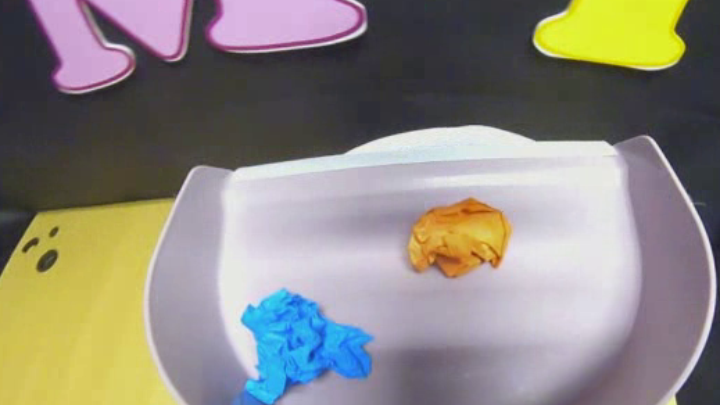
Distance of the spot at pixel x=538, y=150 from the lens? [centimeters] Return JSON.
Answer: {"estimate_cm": 16.9}
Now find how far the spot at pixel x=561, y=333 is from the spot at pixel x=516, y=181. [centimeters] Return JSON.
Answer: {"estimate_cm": 7.0}
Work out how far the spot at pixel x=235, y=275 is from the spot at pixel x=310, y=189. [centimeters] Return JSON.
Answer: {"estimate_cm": 5.1}
